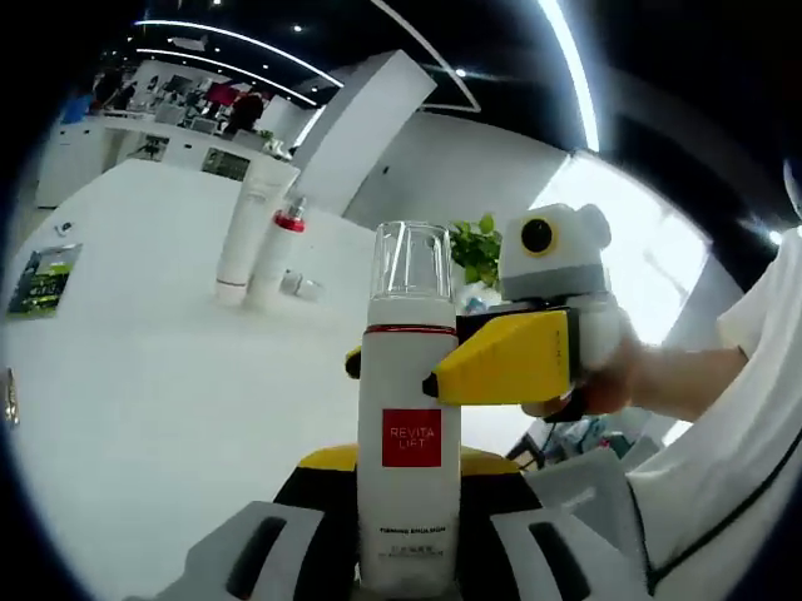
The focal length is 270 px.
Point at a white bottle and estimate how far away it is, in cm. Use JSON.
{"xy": [407, 472], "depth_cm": 6.4}
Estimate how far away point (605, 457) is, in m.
0.215
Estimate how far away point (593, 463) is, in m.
0.219
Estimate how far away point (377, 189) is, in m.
3.202
